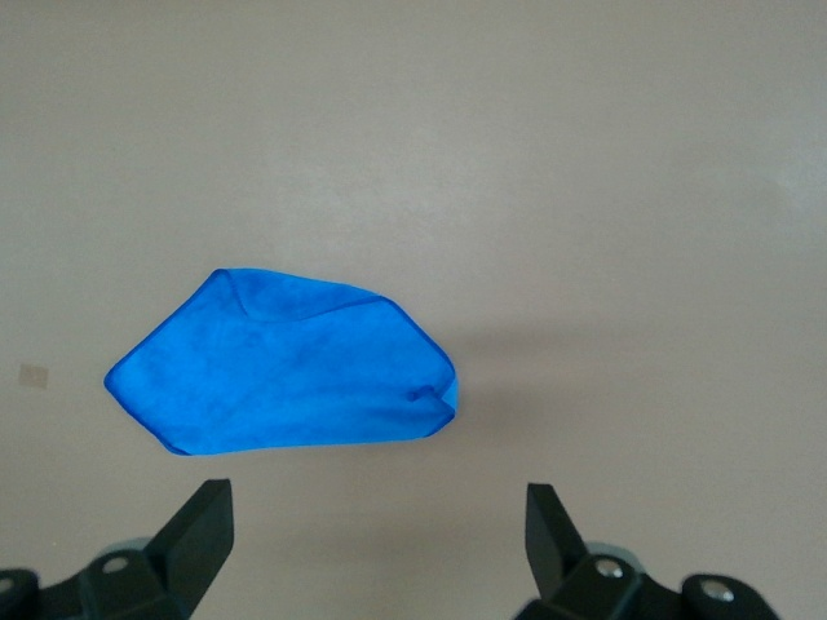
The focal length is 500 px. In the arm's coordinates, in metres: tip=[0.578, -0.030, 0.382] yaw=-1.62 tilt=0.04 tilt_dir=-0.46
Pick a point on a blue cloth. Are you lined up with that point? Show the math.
Blue cloth: pixel (272, 361)
Spot straight below the gripper: (397, 340)
Error right in the image ≈ -0.136 m
Error up in the image ≈ -0.020 m
Image right, in the arm's axes = (cos(yaw), sin(yaw)) = (cos(-1.62), sin(-1.62)) = (-0.049, -0.999)
Image up, in the arm's axes = (-sin(yaw), cos(yaw)) = (0.999, -0.049)
Move = error right × image right + error up × image up = -0.136 × (-0.049, -0.999) + (-0.020) × (0.999, -0.049) = (-0.013, 0.137) m
New position = tip + move = (0.578, -0.030) + (-0.013, 0.137) = (0.565, 0.107) m
Distance to move = √((-0.013)² + 0.137²) = 0.138 m
Lined up (within 0.02 m)? 0.138 ≥ 0.02, so no
